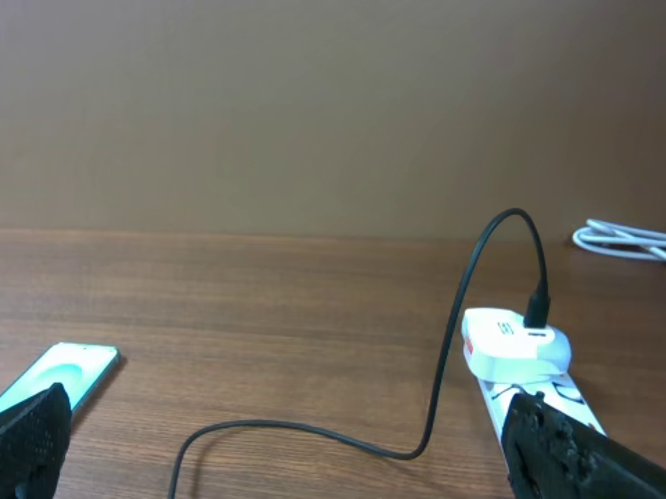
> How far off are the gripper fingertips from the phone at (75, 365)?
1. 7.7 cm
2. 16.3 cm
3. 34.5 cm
3
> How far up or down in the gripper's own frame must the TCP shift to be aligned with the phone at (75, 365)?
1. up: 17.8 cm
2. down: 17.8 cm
2
